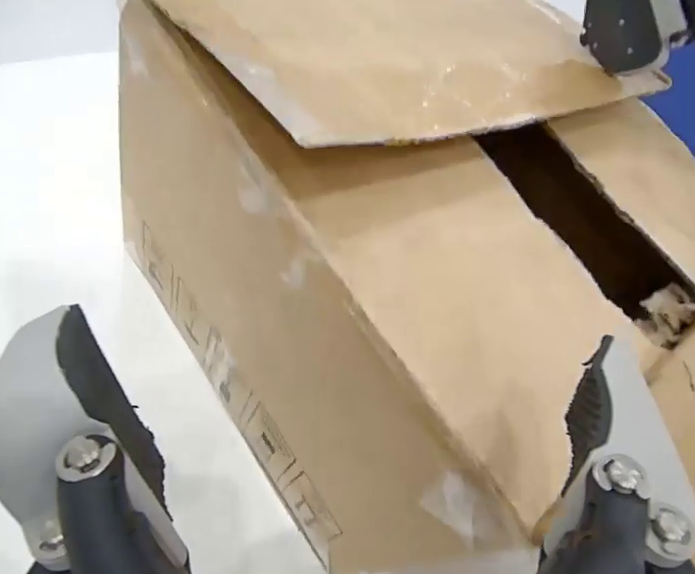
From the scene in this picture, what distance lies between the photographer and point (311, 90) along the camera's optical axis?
16.2cm

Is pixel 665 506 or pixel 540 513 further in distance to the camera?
pixel 540 513

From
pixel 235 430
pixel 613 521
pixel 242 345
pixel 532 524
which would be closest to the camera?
pixel 613 521

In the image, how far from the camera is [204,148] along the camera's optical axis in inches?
7.07

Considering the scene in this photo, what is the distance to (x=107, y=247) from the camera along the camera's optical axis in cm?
30.1

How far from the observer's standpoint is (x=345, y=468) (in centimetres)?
18.0

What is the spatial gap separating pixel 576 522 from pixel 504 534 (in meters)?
0.054

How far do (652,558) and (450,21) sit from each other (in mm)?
263

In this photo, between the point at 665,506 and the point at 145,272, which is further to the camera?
the point at 145,272

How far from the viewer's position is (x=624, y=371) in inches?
4.15

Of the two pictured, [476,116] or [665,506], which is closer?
[665,506]

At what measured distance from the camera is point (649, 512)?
0.258 feet

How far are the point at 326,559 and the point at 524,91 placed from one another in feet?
0.816

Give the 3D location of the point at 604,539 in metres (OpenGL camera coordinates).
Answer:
(0.040, -0.039, -0.070)

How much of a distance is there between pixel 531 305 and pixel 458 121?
0.078 m

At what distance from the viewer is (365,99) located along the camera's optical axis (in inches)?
6.84

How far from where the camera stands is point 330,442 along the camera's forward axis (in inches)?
7.14

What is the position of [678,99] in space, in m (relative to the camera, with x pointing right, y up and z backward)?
(0.681, 0.387, -0.969)

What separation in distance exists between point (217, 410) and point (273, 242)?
0.459 feet

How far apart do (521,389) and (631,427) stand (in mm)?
56

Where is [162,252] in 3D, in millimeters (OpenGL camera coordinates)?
(-96, 18, -252)

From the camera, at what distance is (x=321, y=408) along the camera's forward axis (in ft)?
0.581

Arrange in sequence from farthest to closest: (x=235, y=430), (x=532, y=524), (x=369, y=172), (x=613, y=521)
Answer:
(x=235, y=430)
(x=369, y=172)
(x=532, y=524)
(x=613, y=521)
